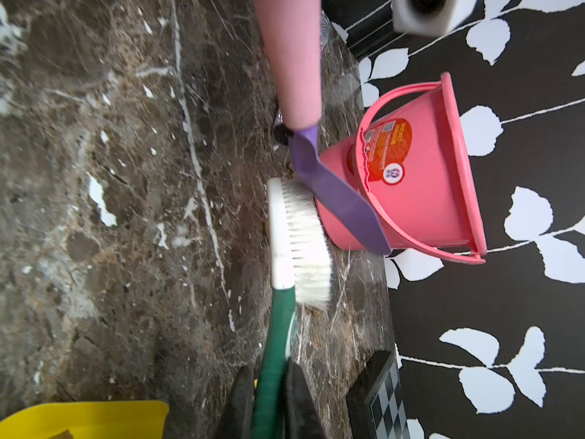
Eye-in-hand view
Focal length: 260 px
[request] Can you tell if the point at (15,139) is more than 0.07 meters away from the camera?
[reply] yes
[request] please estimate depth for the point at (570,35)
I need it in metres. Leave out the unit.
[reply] 0.53
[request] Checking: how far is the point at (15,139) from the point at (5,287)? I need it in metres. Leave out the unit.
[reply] 0.07
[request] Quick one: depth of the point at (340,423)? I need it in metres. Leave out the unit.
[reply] 0.34
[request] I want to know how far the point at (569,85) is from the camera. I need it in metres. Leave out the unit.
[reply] 0.52
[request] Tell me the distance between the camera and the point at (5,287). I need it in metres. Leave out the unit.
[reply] 0.11
